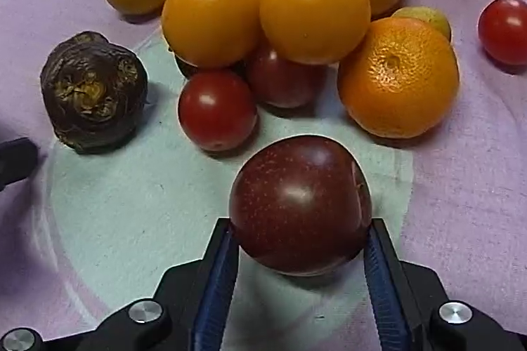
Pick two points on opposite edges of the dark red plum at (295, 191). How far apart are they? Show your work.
True span: about 3.7 cm
Edge pixels: (278, 140), (322, 272)
Apparent span = sqrt((322 - 278)^2 + (272 - 140)^2) = 139 px
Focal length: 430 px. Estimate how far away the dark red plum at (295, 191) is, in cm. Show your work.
Distance from the camera = focal length * true span / apparent span = 430 * 3.7 / 139 = 11.4 cm
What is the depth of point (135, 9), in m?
0.216
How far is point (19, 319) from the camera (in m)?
0.129
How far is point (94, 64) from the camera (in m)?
0.158
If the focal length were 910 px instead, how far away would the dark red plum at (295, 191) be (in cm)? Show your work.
Distance from the camera = focal length * true span / apparent span = 910 * 3.7 / 139 = 24.2 cm
